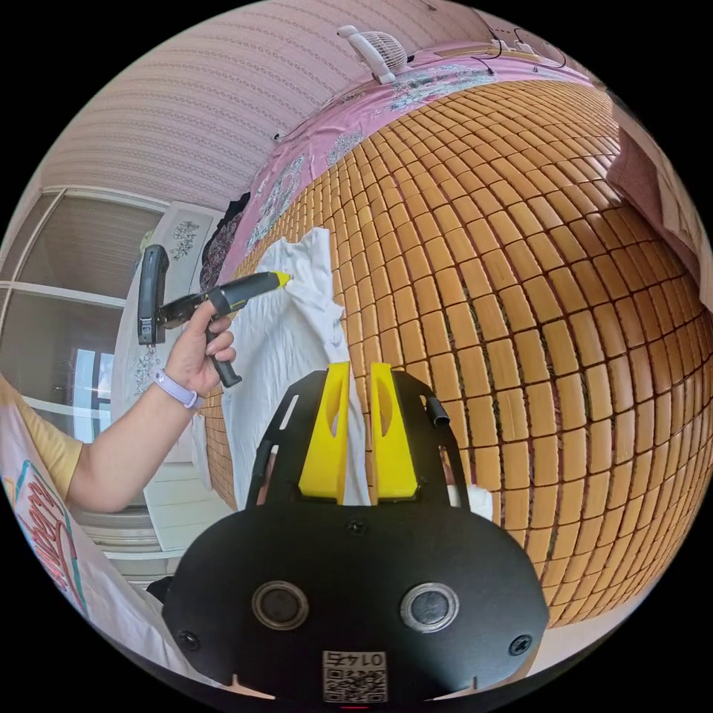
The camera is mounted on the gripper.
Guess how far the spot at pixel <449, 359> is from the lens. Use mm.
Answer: ~169 mm
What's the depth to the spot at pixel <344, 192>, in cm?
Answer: ~29.6 cm
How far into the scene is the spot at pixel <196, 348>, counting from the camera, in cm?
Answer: ~21.2 cm
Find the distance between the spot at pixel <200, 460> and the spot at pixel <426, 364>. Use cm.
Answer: ~110.8 cm
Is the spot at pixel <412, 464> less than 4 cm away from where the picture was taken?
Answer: No
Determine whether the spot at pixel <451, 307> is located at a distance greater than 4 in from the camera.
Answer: Yes
